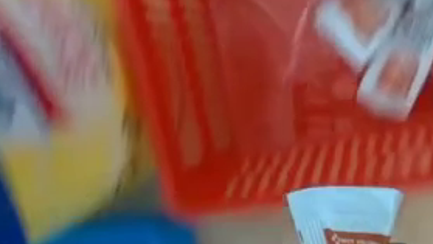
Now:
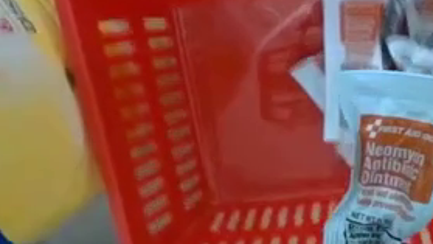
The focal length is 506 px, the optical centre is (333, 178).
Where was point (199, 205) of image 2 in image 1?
[229, 147]
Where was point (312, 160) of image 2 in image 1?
[334, 104]
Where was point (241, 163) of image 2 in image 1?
[267, 110]
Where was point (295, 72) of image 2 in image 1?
[315, 18]
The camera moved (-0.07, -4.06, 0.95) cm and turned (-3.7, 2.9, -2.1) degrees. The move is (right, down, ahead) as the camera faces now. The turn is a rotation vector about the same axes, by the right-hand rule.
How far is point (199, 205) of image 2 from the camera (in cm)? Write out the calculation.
Match in image 1: (229, 147)
Lens distortion: small
Corrected for the turn = (229, 147) rotated by (3.7, -2.9, 2.1) degrees = (203, 109)
Parallax in y = 109 - 205 = -96 px
Pixels from centre = 109 - 178 = -69 px
Depth = (focal length × move down - pixels from centre × move ahead) / parallax = (506 × (-4.06) - (-69) × 0.95) / (-96) = (-2054.36 - (-65.55)) / (-96) = -1988.81 / (-96) = 20.7 cm
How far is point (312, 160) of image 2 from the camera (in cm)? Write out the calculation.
Match in image 1: (334, 104)
Lens distortion: small
Corrected for the turn = (334, 104) rotated by (3.7, -2.9, 2.1) degrees = (312, 70)
Parallax in y = 70 - 160 = -90 px
Pixels from centre = 70 - 178 = -108 px
Depth = (focal length × move down - pixels from centre × move ahead) / parallax = (506 × (-4.06) - (-108) × 0.95) / (-90) = (-2054.36 - (-102.6)) / (-90) = -1951.76 / (-90) = 21.7 cm
